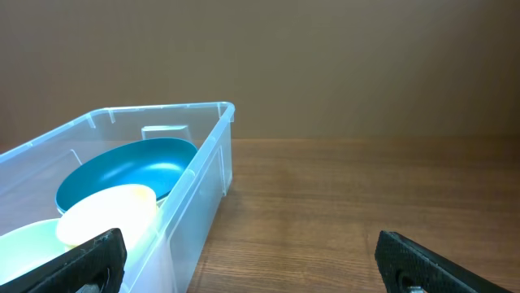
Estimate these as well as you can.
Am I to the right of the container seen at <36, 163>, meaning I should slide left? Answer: Yep.
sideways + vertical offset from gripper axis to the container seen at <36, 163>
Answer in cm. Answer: Left 30.3 centimetres / down 10.0 centimetres.
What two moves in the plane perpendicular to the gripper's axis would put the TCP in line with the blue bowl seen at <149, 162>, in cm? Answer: Left 19.6 centimetres / down 15.1 centimetres.
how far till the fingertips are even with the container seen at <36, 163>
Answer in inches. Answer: Approximately 9.4 inches.
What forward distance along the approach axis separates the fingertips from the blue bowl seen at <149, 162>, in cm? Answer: Approximately 34.2 centimetres.
